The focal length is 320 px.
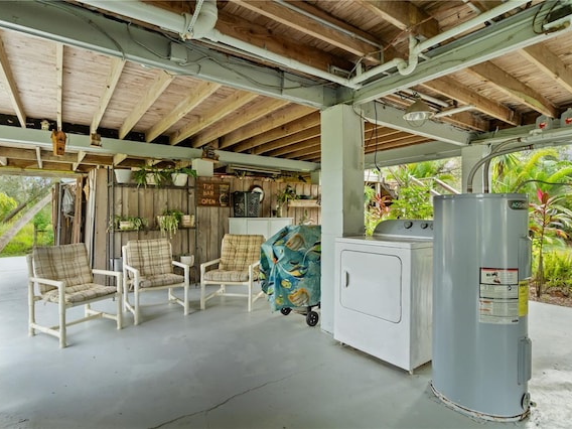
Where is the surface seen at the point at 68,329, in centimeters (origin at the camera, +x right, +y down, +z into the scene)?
(-245, 130, 374)

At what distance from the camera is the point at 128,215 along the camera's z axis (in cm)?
558

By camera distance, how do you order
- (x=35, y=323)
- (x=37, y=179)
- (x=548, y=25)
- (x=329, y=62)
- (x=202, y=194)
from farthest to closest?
(x=37, y=179) → (x=202, y=194) → (x=35, y=323) → (x=329, y=62) → (x=548, y=25)

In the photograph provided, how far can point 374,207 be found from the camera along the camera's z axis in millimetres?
7628

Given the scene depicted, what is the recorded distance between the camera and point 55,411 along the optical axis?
223 cm

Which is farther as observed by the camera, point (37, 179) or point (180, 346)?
point (37, 179)

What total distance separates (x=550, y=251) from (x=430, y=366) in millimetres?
4592

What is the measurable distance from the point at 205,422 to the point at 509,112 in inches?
204

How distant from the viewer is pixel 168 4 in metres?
2.20

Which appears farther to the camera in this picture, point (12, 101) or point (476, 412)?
point (12, 101)

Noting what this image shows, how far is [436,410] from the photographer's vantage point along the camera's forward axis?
2173 millimetres

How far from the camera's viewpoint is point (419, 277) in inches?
103

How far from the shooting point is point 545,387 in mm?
2438

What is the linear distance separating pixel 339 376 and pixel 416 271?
1.07m

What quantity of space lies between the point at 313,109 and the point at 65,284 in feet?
11.5

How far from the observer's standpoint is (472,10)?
2233mm

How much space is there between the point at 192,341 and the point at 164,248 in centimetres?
176

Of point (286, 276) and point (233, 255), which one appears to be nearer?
point (286, 276)

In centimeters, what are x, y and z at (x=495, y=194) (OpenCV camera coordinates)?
(137, -13, 204)

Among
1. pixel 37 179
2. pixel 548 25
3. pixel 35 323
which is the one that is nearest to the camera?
pixel 548 25

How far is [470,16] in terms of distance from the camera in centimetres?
236

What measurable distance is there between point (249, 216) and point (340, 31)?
450cm

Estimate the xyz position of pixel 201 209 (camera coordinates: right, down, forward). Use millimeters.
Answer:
(-1605, -89, 6237)
